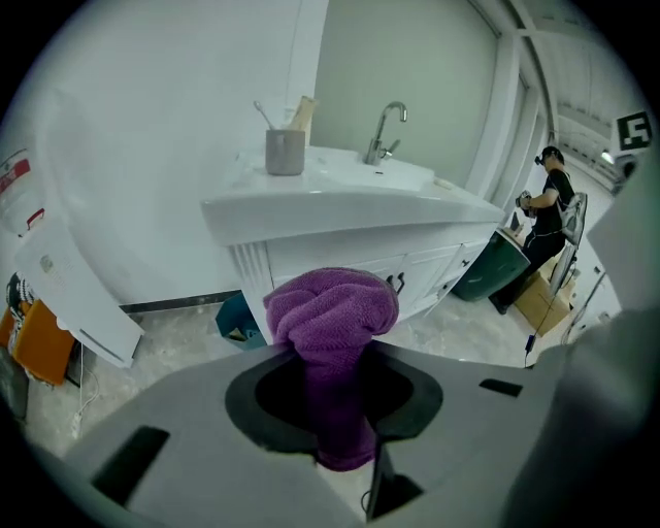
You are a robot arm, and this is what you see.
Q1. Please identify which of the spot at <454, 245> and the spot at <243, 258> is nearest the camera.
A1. the spot at <243, 258>

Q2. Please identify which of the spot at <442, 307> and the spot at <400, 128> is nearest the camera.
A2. the spot at <400, 128>

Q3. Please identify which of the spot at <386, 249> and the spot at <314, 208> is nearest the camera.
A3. the spot at <314, 208>

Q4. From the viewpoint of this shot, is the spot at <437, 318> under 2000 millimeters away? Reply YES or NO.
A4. YES

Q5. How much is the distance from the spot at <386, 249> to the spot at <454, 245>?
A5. about 309 millimeters

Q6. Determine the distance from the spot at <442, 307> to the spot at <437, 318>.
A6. about 124 millimeters

